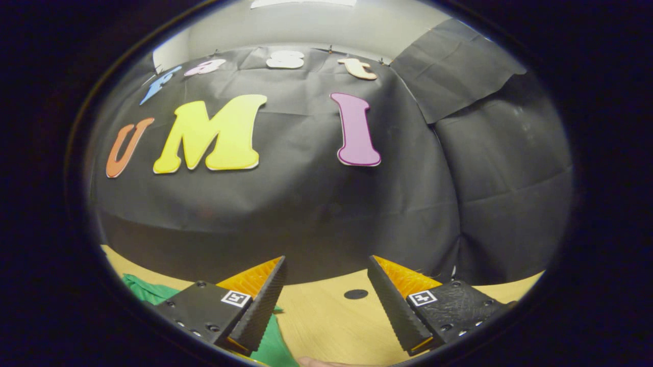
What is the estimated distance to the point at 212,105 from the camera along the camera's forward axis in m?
0.37

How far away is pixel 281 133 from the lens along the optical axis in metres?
0.40

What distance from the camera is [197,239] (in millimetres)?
266

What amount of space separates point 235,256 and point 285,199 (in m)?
0.20

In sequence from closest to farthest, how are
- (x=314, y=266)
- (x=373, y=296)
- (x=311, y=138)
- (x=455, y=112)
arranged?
(x=373, y=296)
(x=314, y=266)
(x=311, y=138)
(x=455, y=112)

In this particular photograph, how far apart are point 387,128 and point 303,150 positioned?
34.0 cm

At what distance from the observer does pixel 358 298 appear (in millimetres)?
274

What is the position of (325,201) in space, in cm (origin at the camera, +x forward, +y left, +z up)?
(39.3, 0.7, -3.6)

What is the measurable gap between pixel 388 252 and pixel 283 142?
1.510ft

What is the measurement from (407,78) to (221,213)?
1190 millimetres

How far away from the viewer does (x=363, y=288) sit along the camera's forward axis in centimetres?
32.0

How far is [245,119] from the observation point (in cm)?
38.6

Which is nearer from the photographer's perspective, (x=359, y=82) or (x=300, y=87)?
(x=300, y=87)

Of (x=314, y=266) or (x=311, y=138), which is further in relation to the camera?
(x=311, y=138)

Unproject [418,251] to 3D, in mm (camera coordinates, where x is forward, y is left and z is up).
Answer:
(430, -288, -232)

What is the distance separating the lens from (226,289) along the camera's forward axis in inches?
2.56

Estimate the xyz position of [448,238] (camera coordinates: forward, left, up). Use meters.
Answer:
(0.458, -0.446, -0.215)

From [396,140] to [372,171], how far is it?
0.19 meters

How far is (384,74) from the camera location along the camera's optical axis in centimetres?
70.2

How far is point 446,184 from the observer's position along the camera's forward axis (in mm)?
525

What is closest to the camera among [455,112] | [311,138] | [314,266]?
[314,266]

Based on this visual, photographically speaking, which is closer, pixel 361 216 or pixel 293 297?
pixel 293 297

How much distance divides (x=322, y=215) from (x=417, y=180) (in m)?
0.35
